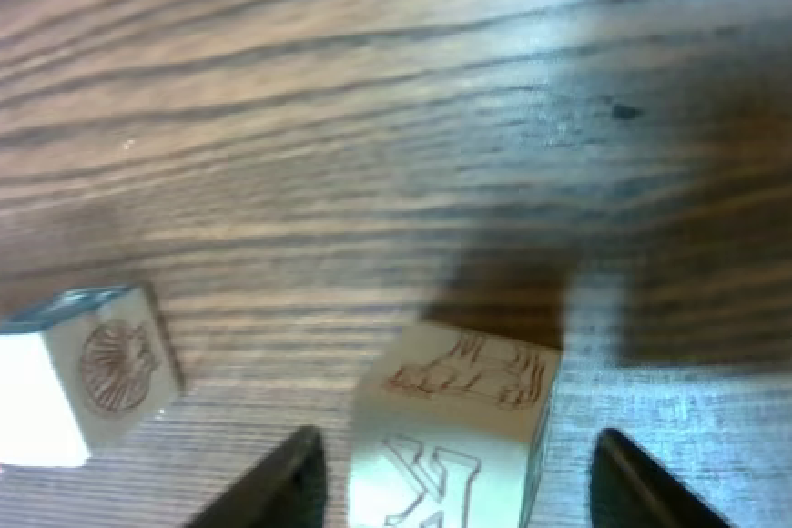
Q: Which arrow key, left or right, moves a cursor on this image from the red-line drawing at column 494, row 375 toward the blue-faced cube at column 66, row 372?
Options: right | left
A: left
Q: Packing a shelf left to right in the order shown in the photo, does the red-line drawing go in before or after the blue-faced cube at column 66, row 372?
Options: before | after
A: after
